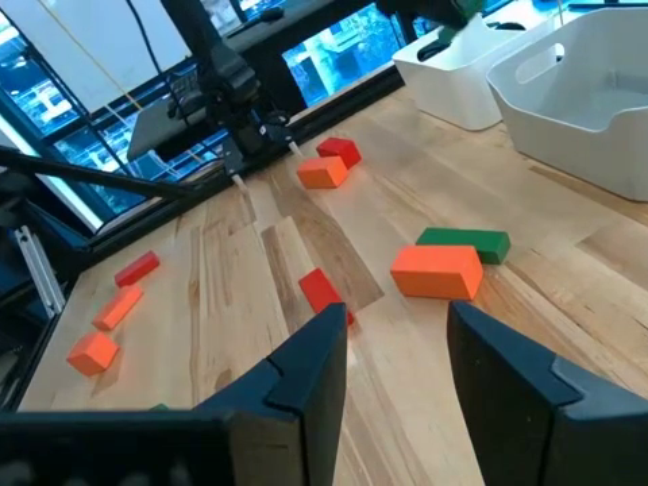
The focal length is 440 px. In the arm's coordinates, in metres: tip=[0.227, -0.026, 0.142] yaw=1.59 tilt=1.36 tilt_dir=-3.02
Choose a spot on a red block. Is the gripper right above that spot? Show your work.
Red block: at (320, 292)
Spot straight below the gripper: below the image
Error right in the image ~ -0.112 m
Error up in the image ~ 0.215 m
Image right, in the arm's axes = (cos(yaw), sin(yaw)) = (cos(1.59), sin(1.59)) = (-0.019, 1.000)
Image up, in the arm's axes = (-sin(yaw), cos(yaw)) = (-1.000, -0.019)
Move = error right * image right + error up * image up = -0.112 * (-0.019, 1.000) + 0.215 * (-1.000, -0.019) = (-0.213, -0.116) m
Target = tip + move = (0.227, -0.026) + (-0.213, -0.116) = (0.014, -0.142) m
Length of the move = sqrt((-0.213)**2 + (-0.116)**2) = 0.243 m
Lined up (within 0.02 m)? 0.243 >= 0.02, so no
